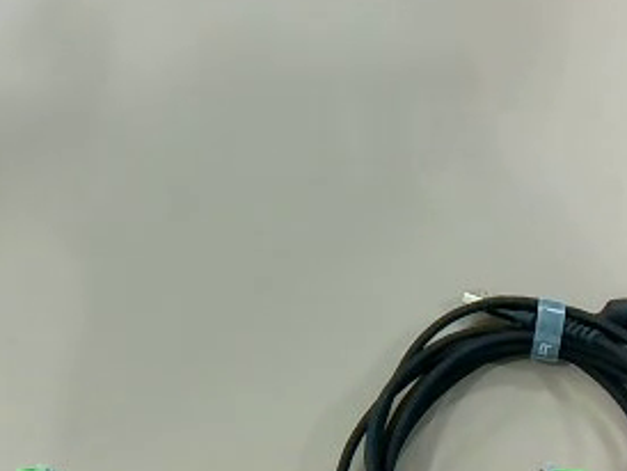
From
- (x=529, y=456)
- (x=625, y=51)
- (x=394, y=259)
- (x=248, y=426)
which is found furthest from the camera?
(x=625, y=51)

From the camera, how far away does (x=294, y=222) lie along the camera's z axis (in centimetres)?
37.3

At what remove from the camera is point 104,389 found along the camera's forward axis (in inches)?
13.74

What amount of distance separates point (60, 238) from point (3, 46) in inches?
6.01

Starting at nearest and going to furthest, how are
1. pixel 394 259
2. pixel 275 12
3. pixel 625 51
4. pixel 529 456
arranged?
1. pixel 529 456
2. pixel 394 259
3. pixel 625 51
4. pixel 275 12

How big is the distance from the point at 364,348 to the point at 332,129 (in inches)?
4.43

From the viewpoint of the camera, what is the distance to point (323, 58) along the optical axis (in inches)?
16.36

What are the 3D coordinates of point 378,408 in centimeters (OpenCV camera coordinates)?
(2.5, 6.4, 30.4)

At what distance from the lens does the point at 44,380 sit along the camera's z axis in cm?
35.6

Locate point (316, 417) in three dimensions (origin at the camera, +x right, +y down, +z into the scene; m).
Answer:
(0.002, 0.073, 0.327)

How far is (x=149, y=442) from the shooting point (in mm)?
334

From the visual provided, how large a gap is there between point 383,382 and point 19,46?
0.298 m

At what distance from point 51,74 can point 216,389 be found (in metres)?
0.218

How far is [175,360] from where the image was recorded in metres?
0.350

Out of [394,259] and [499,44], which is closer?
[394,259]

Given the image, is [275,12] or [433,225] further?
[275,12]

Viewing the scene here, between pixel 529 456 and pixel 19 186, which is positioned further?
pixel 19 186

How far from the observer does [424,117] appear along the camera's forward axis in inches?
15.28

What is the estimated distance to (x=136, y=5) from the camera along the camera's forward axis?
46.1 cm

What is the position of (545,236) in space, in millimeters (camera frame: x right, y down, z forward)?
(100, 0, 349)

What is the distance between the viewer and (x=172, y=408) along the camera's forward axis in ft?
1.113

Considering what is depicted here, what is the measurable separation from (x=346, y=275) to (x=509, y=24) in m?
0.161

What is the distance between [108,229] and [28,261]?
0.144 feet
